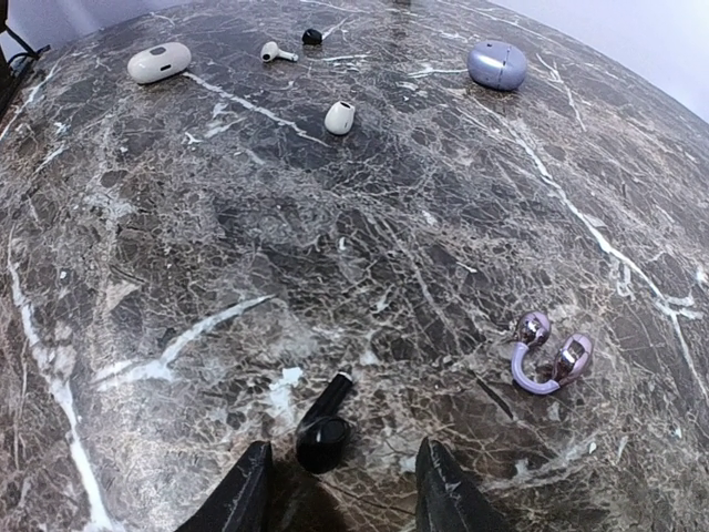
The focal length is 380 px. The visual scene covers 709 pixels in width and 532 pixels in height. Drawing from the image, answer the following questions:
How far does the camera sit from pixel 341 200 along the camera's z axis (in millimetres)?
165

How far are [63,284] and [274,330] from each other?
0.100 meters

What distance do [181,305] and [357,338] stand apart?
0.213 feet

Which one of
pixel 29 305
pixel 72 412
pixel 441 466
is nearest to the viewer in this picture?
pixel 441 466

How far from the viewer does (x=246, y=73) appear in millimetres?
259

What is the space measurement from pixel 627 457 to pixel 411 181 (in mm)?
148

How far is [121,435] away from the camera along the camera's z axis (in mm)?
98

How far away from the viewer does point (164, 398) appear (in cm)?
10.8

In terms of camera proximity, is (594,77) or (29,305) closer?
(29,305)

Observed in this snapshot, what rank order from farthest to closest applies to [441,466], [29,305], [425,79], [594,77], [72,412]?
[594,77] > [425,79] > [29,305] > [72,412] > [441,466]

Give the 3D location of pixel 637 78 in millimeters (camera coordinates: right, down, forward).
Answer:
(367, -236, 335)

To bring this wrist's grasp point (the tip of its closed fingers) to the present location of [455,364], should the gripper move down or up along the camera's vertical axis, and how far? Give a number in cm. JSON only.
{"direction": "up", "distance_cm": 2.0}

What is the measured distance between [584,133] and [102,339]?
30.3 cm

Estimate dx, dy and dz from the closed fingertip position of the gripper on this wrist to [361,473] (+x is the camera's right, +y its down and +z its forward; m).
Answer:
(0.005, 0.006, 0.002)

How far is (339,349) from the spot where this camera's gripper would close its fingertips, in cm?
3.7

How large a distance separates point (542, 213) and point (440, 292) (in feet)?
0.245

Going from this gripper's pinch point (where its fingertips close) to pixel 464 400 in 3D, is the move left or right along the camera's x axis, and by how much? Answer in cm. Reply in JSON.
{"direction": "right", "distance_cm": 3.7}

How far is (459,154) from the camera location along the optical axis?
7.50 inches

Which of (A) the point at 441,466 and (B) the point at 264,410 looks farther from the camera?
(B) the point at 264,410

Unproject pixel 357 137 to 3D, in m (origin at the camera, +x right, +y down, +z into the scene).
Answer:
(0.007, -0.070, 0.198)

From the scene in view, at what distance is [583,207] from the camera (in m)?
0.168

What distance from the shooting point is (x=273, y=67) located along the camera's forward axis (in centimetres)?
26.6

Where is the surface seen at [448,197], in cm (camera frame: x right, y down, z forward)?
(4.8, -3.2, 16.8)

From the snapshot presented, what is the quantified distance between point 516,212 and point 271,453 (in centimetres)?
14.4

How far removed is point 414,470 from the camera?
9.6 centimetres

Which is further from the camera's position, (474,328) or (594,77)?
(594,77)

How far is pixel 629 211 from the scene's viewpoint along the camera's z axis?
170 millimetres
